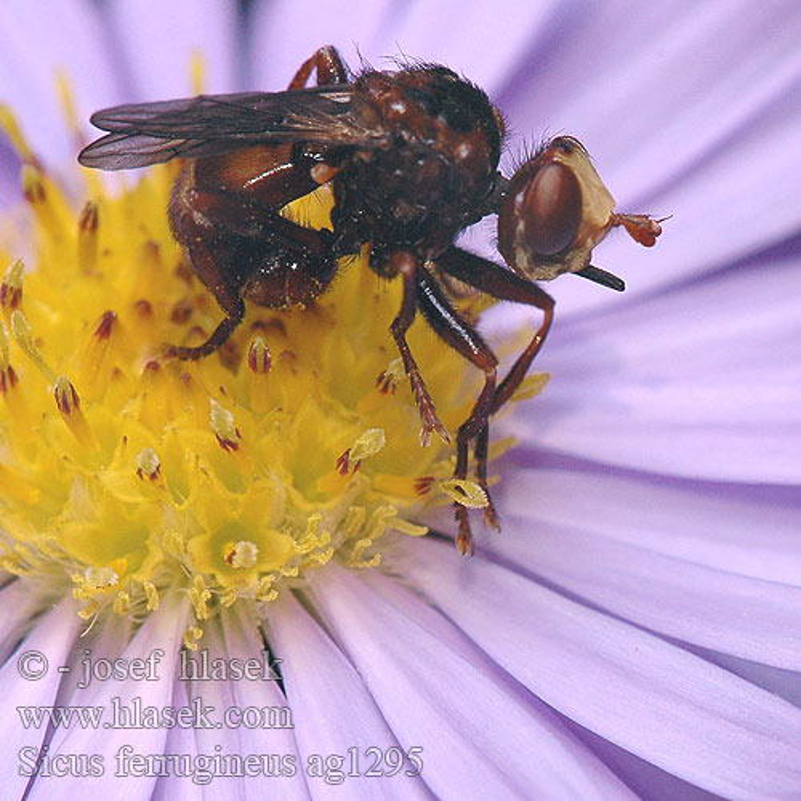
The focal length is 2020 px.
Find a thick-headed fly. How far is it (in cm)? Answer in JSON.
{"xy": [382, 205], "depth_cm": 3.9}
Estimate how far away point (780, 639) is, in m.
0.039
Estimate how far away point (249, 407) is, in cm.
4.2
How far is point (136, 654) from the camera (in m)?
0.039
